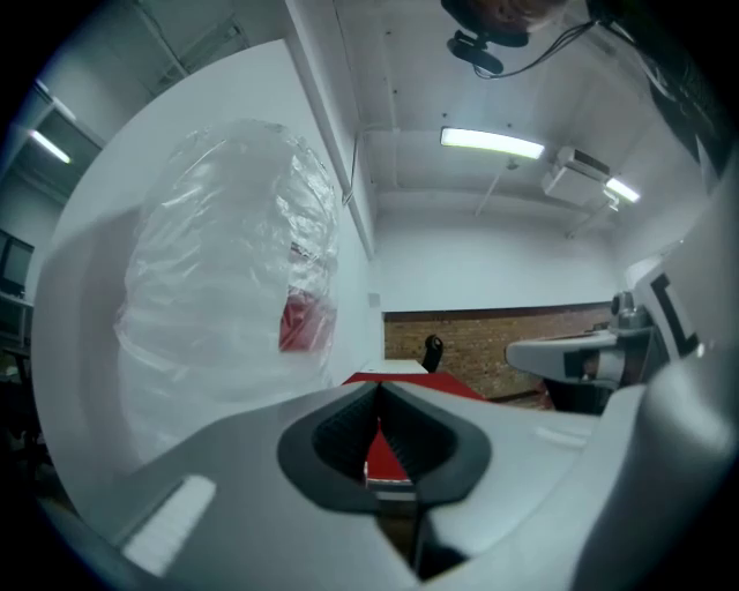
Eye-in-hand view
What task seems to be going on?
The robot seems to be handling or moving near a clear plastic bag, though the exact task isn't clear.
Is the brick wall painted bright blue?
No, it's brown.
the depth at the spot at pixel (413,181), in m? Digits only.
2.01
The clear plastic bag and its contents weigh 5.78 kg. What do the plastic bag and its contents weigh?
5.78 kg
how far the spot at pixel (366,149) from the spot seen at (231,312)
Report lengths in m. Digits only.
2.15
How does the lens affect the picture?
Strong fisheye distortion with dark corners.
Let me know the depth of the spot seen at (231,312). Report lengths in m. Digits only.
0.10
